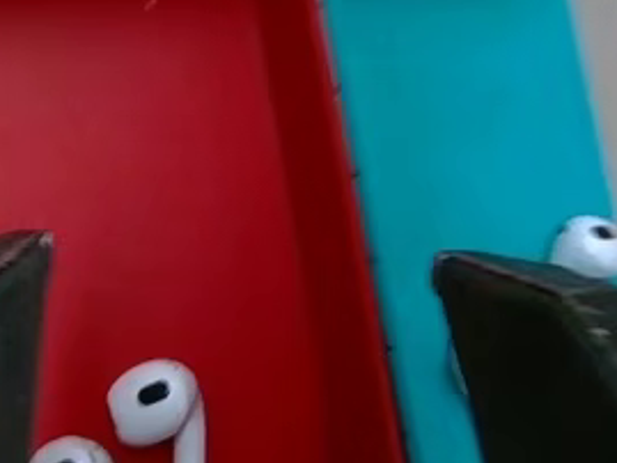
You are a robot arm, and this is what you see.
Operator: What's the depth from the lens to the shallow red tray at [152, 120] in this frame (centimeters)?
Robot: 19.1cm
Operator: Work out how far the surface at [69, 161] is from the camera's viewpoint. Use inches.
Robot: 7.2in
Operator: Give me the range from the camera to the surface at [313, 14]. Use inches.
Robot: 7.0in
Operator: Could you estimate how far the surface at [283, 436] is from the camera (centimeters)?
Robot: 19.3cm
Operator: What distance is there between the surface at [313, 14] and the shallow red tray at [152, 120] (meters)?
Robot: 0.041m
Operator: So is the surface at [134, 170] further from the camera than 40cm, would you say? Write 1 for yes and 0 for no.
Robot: 0
